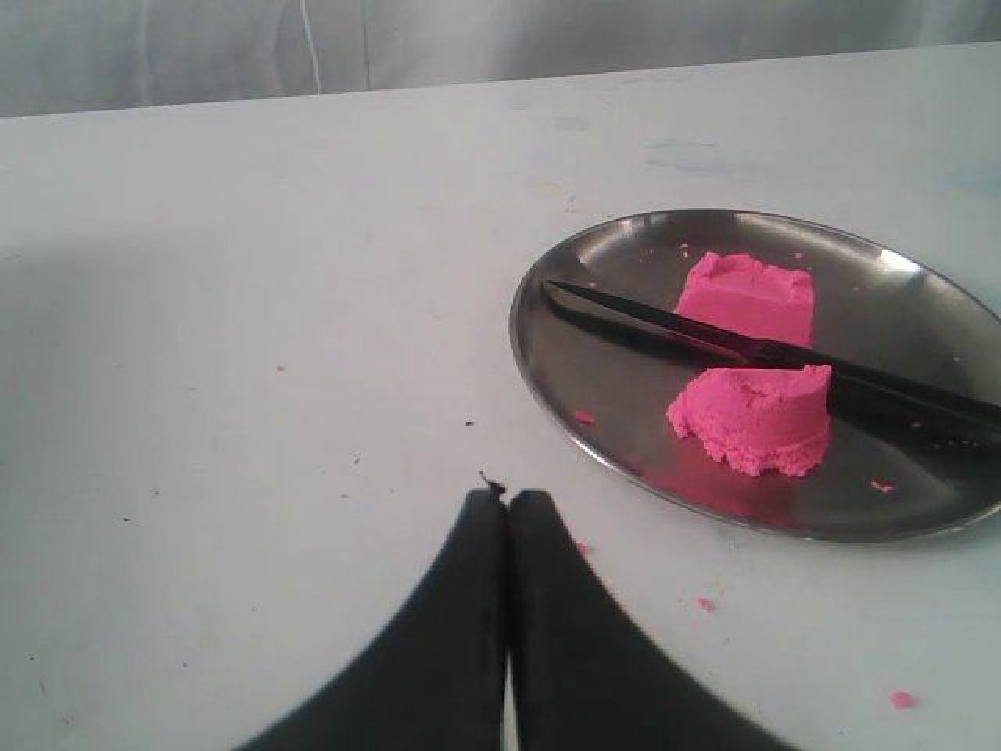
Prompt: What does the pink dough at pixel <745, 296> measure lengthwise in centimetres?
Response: That's around 6.4cm.

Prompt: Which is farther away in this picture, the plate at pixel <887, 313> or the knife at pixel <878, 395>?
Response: Farther: the plate

